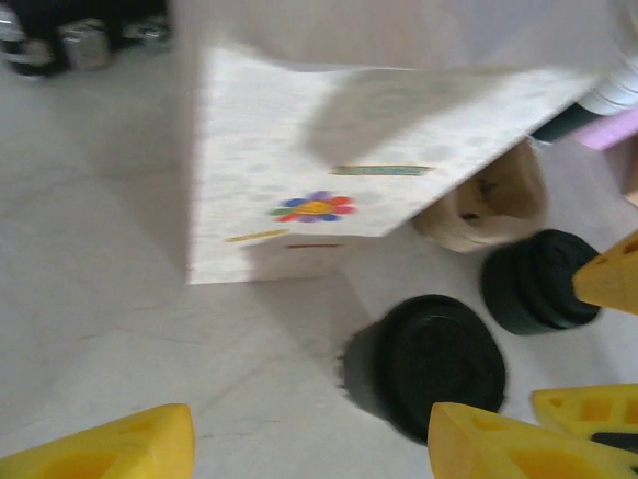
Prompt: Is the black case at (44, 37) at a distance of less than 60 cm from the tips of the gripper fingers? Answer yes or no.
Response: yes

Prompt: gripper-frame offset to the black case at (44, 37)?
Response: 18.0 cm left; 8.4 cm up; 26.2 cm forward

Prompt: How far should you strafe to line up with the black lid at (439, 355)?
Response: 7.5 cm right

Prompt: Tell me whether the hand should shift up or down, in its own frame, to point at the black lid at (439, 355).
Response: down

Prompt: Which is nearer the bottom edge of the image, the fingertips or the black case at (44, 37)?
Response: the fingertips

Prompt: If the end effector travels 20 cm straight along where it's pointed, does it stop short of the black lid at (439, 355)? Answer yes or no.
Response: no

